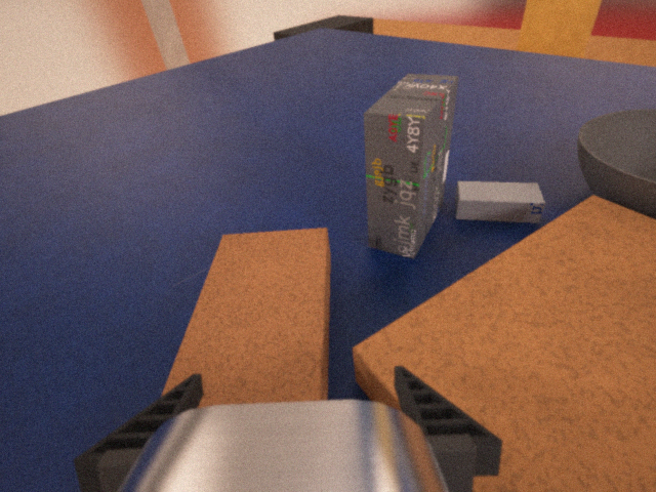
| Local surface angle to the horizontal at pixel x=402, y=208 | 90 degrees |
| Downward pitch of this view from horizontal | 40 degrees |
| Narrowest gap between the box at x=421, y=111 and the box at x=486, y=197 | 10 mm |
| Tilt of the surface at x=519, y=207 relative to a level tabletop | 89 degrees |
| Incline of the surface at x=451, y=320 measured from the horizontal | 0 degrees |
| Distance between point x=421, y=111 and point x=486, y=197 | 113 mm |
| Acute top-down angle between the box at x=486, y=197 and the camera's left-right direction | 13 degrees |
